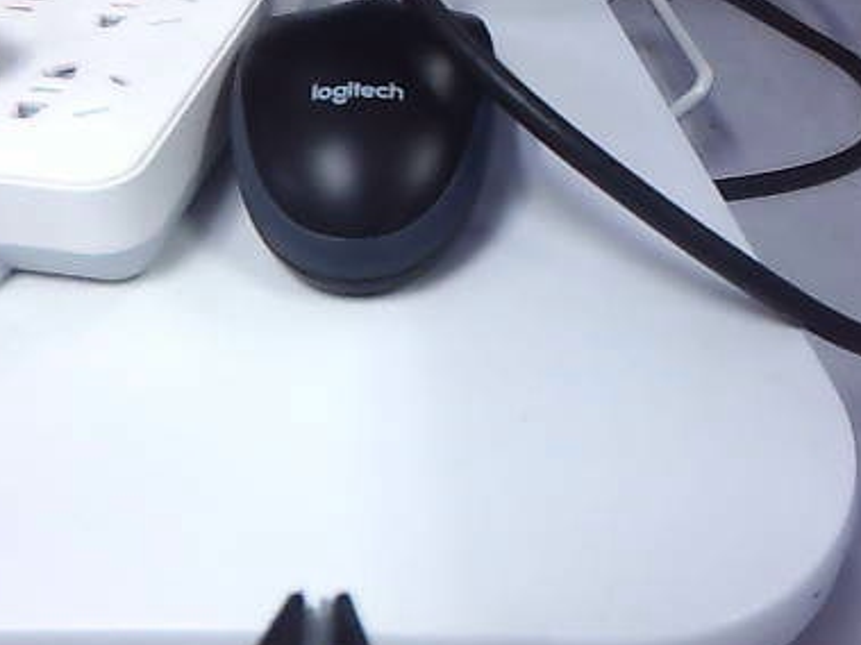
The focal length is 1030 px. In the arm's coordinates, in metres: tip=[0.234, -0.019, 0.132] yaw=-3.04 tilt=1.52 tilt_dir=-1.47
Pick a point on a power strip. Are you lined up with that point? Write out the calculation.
Power strip: pixel (39, 91)
Where the gripper would land, going straight down: below the picture
Offset right in the picture ≈ -0.079 m
Offset up in the picture ≈ 0.148 m
Picture right, in the arm's axes = (cos(yaw), sin(yaw)) = (cos(-3.04), sin(-3.04)) = (-0.995, -0.101)
Picture up, in the arm's axes = (-sin(yaw), cos(yaw)) = (0.101, -0.995)
Move = offset right · picture right + offset up · picture up = -0.079 · (-0.995, -0.101) + 0.148 · (0.101, -0.995) = (0.094, -0.139) m
New position = tip + move = (0.234, -0.019) + (0.094, -0.139) = (0.328, -0.158) m
Distance to move = √(0.094² + (-0.139)²) = 0.168 m
Lined up (within 0.02 m)? 0.168 ≥ 0.02, so no
